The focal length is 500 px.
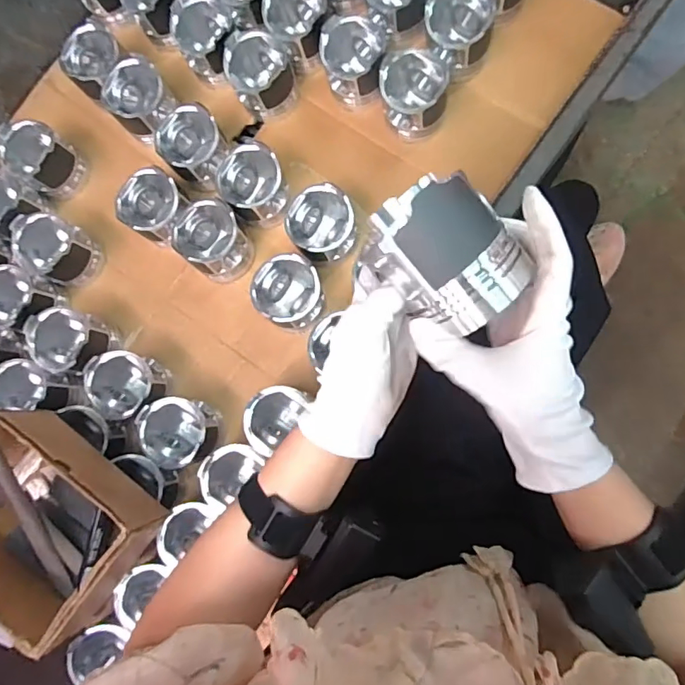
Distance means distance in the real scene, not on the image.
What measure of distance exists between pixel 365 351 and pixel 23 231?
0.57m

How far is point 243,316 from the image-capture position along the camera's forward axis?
681mm

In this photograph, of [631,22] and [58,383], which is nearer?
[631,22]

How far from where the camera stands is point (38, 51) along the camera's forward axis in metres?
0.76

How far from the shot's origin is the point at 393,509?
1.459 feet

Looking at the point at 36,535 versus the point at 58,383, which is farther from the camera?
the point at 58,383

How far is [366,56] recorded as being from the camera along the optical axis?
660 millimetres

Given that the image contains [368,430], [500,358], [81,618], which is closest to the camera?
[500,358]

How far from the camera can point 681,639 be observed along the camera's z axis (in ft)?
0.96

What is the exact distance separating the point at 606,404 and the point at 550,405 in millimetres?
848

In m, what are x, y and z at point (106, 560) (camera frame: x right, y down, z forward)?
(-0.223, 0.206, 0.475)

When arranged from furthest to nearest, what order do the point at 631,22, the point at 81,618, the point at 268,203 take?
the point at 268,203
the point at 81,618
the point at 631,22

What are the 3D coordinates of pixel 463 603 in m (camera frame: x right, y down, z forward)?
(0.068, 0.147, 0.284)

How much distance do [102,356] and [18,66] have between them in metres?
0.48

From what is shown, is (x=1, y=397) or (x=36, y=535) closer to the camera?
(x=36, y=535)

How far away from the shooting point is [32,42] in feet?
2.45

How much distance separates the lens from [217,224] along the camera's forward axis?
2.187ft

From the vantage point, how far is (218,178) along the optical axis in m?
0.63

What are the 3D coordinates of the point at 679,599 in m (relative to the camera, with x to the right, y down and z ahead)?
(0.201, 0.154, 0.300)

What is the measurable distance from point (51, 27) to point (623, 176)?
1128 millimetres

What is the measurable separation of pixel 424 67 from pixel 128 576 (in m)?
0.70

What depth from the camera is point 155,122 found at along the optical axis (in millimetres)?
669

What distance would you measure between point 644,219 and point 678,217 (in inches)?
2.73
